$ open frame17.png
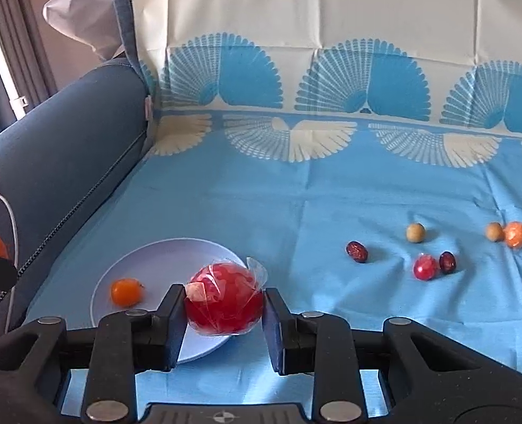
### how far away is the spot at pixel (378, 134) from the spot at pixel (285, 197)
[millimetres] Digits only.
244

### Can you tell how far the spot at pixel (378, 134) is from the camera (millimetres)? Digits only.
708

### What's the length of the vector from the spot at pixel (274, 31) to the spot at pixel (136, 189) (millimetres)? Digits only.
388

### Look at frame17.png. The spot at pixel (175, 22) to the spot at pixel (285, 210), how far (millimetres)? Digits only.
445

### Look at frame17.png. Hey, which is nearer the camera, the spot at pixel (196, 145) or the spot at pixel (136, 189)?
spot at pixel (136, 189)

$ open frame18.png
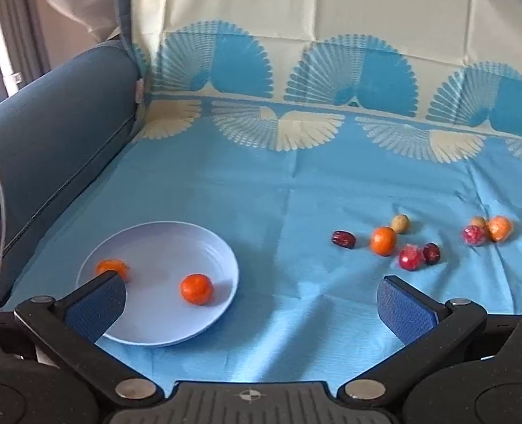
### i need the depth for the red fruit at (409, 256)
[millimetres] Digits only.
449

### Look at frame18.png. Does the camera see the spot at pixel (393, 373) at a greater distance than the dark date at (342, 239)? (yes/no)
No.

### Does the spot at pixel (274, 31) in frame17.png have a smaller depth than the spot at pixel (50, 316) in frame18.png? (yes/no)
No.

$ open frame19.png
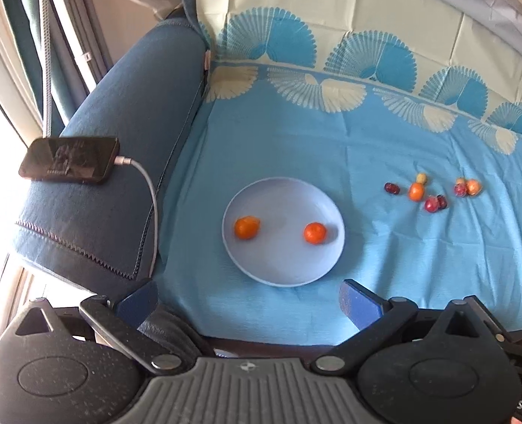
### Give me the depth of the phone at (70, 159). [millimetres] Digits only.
303

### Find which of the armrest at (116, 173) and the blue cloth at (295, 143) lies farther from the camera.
blue cloth

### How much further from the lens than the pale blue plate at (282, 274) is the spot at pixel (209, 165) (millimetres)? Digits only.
97

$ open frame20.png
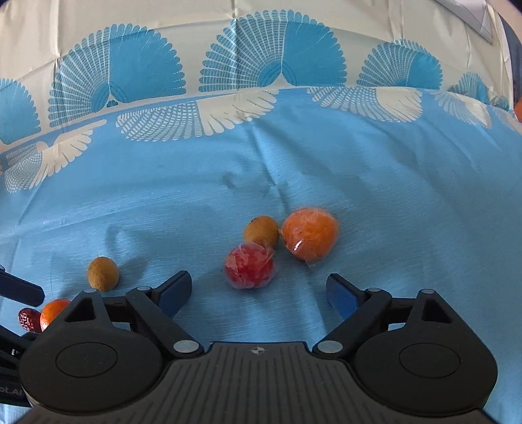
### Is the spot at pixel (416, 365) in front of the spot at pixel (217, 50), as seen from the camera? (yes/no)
Yes.

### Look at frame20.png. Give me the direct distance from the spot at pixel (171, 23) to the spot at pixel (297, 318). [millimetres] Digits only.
416

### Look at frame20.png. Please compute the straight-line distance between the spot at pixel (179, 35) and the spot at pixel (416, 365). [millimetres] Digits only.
434

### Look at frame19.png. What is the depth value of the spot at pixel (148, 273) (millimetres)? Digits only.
368

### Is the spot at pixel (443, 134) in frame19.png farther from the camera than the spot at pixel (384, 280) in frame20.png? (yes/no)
Yes.

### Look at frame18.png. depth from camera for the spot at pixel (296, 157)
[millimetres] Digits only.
654

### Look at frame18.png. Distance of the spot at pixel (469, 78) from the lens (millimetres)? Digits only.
652

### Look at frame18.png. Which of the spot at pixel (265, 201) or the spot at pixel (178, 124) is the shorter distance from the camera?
spot at pixel (265, 201)

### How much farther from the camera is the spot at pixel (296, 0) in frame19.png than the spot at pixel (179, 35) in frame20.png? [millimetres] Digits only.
225

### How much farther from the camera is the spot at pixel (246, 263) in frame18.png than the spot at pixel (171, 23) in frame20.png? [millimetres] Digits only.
207

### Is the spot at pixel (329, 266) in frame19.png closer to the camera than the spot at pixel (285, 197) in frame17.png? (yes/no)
Yes.

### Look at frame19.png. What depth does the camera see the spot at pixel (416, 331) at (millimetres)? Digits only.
82

